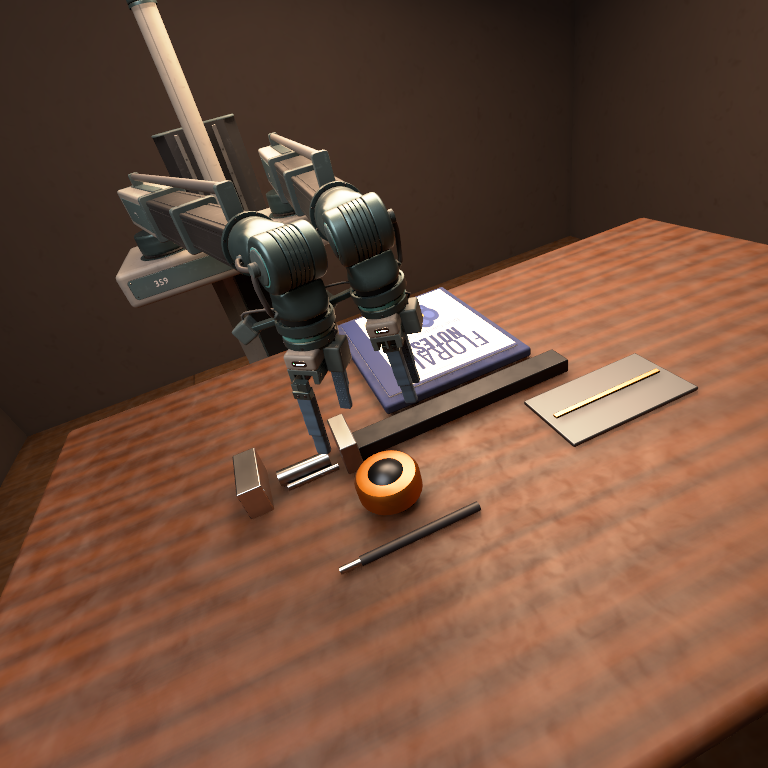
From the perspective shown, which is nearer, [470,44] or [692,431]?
[692,431]

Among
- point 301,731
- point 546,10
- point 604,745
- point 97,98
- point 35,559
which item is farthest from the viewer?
point 546,10

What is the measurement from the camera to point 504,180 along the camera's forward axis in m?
2.838

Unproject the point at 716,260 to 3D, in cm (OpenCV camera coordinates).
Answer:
(78.0, -29.0, 102.8)

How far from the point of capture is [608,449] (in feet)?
2.156

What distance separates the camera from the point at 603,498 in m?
0.593

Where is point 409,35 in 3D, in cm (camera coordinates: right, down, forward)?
(13.2, -180.5, 227.2)

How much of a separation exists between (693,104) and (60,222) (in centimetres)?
310.9

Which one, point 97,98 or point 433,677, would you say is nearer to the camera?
point 433,677

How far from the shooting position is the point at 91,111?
1995 mm

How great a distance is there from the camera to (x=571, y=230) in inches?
125.44

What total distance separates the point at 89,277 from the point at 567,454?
254.8 centimetres

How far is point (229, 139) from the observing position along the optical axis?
117.5 cm

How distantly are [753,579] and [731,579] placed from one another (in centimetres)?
2.1

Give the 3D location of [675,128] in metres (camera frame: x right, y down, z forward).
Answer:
(1.468, -1.287, 2.209)

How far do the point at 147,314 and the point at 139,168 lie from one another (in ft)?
2.491

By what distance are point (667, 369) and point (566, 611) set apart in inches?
19.33

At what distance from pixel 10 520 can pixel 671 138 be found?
370.5 cm

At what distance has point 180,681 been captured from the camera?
0.522 meters

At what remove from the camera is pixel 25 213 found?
6.861 feet

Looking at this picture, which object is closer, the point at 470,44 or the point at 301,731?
the point at 301,731

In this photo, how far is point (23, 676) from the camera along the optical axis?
57.1 cm

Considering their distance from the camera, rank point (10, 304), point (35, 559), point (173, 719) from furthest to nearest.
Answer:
1. point (10, 304)
2. point (35, 559)
3. point (173, 719)
